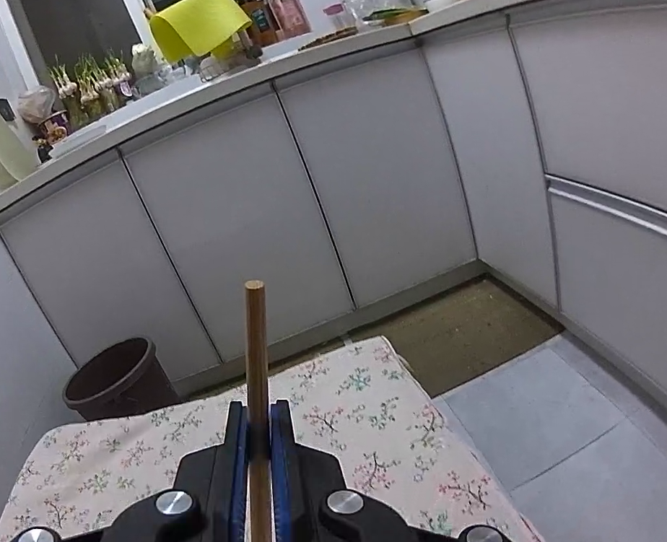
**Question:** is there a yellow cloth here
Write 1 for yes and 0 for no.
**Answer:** 1

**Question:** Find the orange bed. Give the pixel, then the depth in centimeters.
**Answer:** not in frame

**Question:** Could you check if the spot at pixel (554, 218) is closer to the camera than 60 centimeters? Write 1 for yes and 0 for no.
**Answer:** 0

